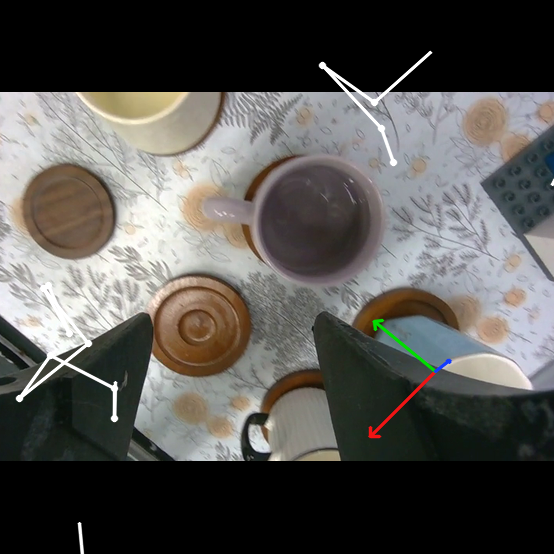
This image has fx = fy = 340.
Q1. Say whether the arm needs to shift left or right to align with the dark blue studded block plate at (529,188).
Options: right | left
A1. right

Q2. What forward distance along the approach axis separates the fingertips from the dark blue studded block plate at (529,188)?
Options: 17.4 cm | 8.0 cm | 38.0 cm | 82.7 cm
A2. 17.4 cm

